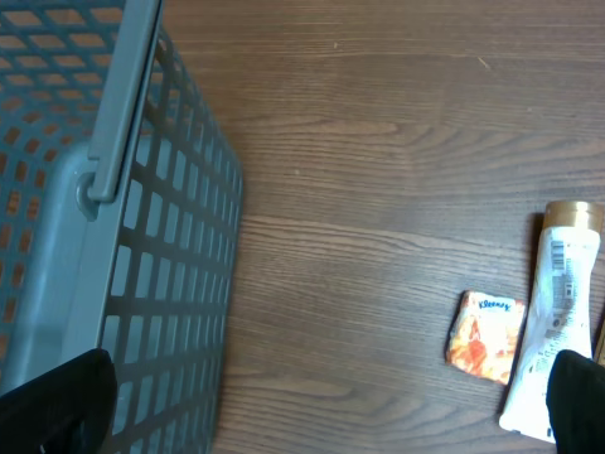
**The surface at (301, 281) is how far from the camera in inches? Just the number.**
17.1

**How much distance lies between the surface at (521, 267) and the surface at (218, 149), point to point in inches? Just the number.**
12.2

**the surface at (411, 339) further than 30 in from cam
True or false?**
False.

